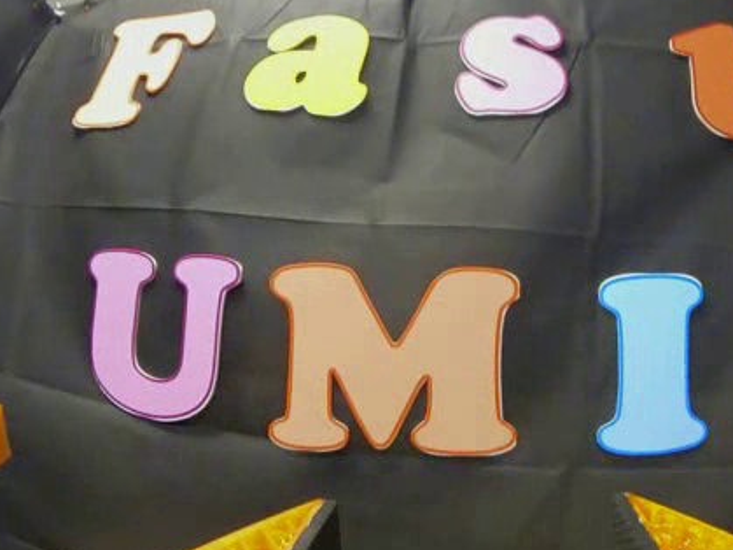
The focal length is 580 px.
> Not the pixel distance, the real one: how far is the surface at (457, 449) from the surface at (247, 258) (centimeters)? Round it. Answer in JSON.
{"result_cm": 45}
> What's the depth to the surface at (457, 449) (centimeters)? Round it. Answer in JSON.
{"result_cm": 76}
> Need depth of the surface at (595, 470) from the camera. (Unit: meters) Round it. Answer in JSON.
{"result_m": 0.71}
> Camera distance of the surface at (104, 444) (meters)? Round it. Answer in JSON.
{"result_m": 0.84}
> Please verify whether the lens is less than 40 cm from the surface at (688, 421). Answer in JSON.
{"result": false}
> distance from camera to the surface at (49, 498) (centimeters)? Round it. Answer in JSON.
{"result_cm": 83}
